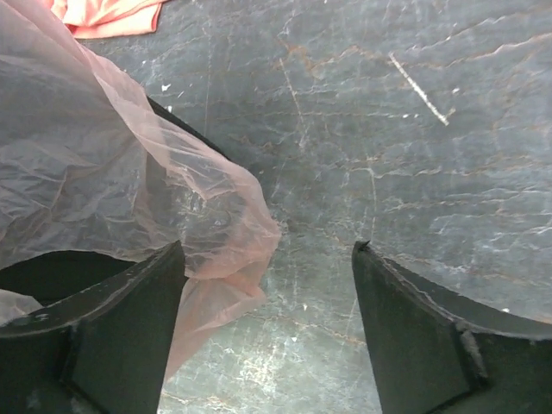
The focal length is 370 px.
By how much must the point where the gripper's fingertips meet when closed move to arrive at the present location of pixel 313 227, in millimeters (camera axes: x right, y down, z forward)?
(31, -2, 123)

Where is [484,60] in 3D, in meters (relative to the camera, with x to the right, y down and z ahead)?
(0.136, -0.095, 0.243)

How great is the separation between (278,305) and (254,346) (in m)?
0.035

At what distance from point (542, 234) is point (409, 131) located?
10.0 cm

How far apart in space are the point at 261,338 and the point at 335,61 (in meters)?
0.217

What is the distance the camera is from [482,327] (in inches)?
2.67

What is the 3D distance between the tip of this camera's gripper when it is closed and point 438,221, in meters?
0.140

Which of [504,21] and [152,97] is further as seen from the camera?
[152,97]

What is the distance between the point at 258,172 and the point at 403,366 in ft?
0.725

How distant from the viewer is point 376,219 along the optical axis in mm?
255

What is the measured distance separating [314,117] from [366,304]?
0.611 ft

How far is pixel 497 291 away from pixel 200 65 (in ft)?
0.978

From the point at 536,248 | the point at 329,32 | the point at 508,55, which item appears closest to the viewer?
the point at 536,248

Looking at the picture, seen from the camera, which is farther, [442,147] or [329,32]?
[329,32]

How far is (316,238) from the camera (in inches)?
10.66

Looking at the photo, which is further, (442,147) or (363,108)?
(363,108)

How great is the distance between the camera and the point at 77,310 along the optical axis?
0.080m

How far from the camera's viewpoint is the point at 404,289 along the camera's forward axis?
0.312 ft

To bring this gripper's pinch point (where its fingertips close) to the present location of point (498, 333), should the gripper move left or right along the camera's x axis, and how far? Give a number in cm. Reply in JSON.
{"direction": "right", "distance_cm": 3.8}

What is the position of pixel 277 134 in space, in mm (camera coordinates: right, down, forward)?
(1, -58, 298)

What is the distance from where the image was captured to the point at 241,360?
0.916ft

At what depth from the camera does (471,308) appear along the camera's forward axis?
8.3 cm

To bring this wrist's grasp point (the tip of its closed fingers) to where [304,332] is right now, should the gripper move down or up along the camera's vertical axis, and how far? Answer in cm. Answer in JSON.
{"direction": "down", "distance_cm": 7.1}

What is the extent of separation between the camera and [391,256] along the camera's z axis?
0.811 ft

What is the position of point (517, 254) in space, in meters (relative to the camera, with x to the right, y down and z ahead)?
(0.141, 0.028, 0.218)

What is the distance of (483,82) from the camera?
242 millimetres

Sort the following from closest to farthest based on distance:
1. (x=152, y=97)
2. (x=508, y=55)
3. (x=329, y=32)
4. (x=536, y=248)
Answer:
(x=536, y=248), (x=508, y=55), (x=329, y=32), (x=152, y=97)
